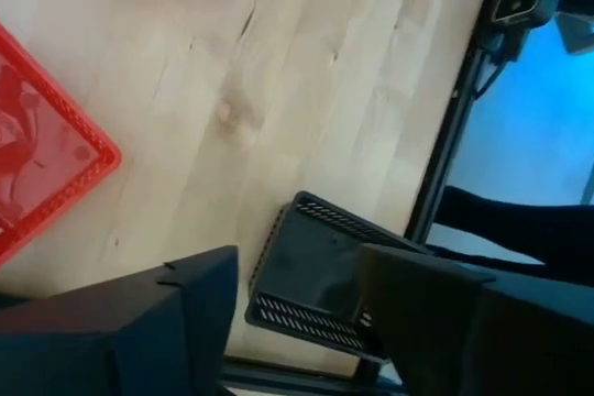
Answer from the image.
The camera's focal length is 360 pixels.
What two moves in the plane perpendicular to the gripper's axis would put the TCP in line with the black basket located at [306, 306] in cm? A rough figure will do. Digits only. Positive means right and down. (4, 18)
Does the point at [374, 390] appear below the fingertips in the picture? yes
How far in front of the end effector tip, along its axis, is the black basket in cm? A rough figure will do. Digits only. 22
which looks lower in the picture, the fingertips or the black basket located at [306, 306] the black basket located at [306, 306]
